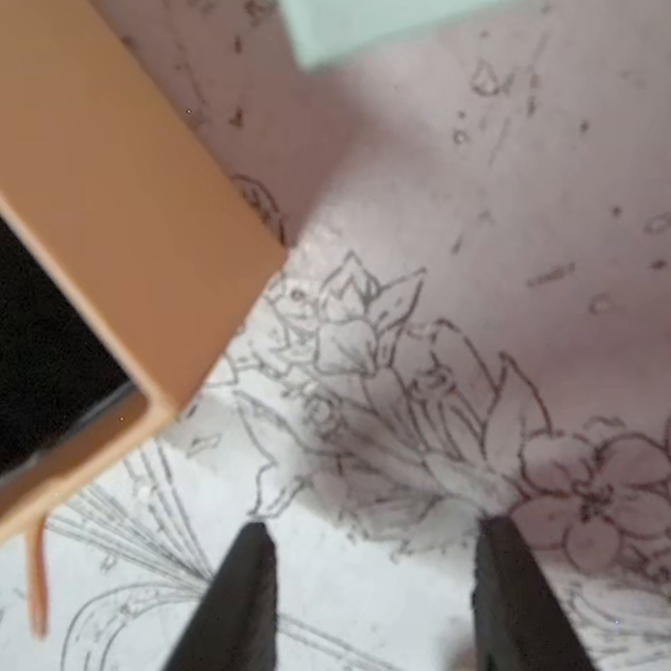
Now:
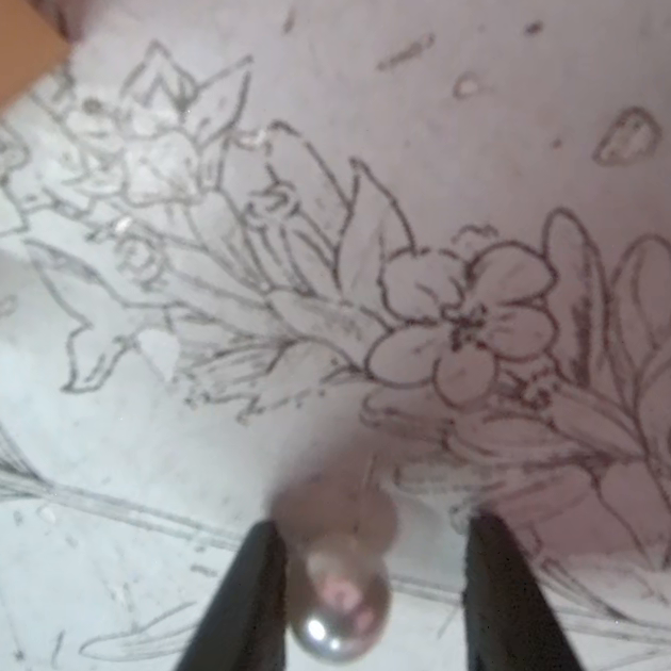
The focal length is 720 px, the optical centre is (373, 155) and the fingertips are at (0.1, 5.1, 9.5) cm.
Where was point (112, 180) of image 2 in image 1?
[306, 352]
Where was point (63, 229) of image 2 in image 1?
[264, 385]
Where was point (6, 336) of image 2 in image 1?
[209, 464]
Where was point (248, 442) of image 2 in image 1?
[397, 579]
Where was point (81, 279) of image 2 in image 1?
[273, 426]
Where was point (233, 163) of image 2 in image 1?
[404, 348]
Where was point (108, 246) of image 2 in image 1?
[297, 402]
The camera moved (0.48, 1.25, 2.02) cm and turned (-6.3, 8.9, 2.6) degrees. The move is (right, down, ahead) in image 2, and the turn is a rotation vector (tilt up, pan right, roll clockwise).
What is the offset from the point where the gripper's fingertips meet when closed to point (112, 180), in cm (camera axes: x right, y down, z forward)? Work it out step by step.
In image 1: (306, 352)
Lens distortion: small, but non-square pixels can throw off triangulation
Estimated depth: about 7.8 cm
Right of the camera = (x - centre x) * depth / focal length = (112 - 373) * 7.8 / 720 = -2.8 cm
Down from the camera = (y - centre y) * depth / focal length = (180 - 155) * 7.8 / 720 = 0.3 cm
Offset = (right, down, depth) - fingertips = (-2.8, 0.3, 7.8) - (0.1, 5.1, 9.5) = (-2.9, -4.8, -1.7) cm
If I closed now, would that point be between the fingertips? no
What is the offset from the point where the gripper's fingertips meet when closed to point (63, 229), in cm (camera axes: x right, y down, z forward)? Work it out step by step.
In image 1: (264, 385)
Lens distortion: small
Without the rotation = (264, 385) rotated by (6.3, -8.9, -2.6) degrees = (160, 314)
Shift in x = 160 - 63 = 97 px
Pixels from centre = 160 - 373 = -213 px
Depth = (focal length * move right - pixels from centre * move ahead) / shift = (720 * 0.48 - (-213) * 2.02) / 97 = (345.6 - (-430.26)) / 97 = 775.86 / 97 = 8.0 cm
Right of the camera = (x - centre x) * depth / focal length = (63 - 373) * 8.0 / 720 = -3.4 cm
Down from the camera = (y - centre y) * depth / focal length = (229 - 155) * 8.0 / 720 = 0.8 cm
Offset = (right, down, depth) - fingertips = (-3.4, 0.8, 8.0) - (0.1, 5.1, 9.5) = (-3.5, -4.3, -1.5) cm
If I closed now, would that point be between the fingertips? no
